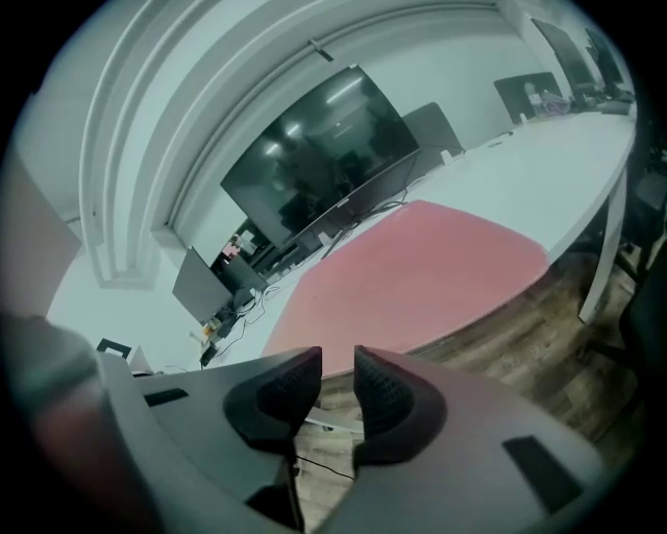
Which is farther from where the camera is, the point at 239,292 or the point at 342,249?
the point at 239,292

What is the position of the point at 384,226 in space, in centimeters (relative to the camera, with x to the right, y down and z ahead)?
(12.5, -11.0, 39.4)

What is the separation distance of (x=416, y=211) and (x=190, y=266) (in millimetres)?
1108

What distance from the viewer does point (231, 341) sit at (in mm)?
496

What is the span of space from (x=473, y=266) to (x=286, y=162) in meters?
0.553

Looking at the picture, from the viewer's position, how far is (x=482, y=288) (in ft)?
0.346

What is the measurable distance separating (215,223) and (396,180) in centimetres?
123.6

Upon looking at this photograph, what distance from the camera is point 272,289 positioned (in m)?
0.713

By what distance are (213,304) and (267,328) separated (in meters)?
0.723

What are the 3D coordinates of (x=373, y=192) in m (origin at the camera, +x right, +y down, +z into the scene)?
(0.147, -0.299, 0.574)

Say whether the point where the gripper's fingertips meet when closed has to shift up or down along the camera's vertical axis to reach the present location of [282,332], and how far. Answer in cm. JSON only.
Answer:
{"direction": "down", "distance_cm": 7.3}

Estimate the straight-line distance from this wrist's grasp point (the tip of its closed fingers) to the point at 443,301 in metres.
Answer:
0.108

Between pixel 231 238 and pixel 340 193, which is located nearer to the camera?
pixel 340 193

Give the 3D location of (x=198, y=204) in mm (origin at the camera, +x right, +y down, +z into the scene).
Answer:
(-1056, -494, 943)

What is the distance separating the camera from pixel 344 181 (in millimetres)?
469

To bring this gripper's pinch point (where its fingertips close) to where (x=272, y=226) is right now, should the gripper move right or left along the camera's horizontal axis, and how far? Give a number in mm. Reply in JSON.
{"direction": "left", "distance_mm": 229}

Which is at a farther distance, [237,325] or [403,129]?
[237,325]

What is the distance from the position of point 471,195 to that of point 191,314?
165.0 cm

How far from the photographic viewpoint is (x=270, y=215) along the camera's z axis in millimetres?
536

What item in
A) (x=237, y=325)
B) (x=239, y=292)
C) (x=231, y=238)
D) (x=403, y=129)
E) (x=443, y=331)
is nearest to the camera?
(x=443, y=331)

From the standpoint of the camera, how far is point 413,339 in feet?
0.397

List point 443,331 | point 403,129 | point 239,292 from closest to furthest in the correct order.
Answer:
point 443,331, point 403,129, point 239,292

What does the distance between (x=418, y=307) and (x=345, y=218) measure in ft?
1.782

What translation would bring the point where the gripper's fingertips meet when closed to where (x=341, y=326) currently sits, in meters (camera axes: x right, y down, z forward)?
(0.014, 0.022, 0.091)

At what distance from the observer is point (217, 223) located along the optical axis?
39.58 inches

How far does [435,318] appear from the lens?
12.0 centimetres

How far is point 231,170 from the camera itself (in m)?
0.455
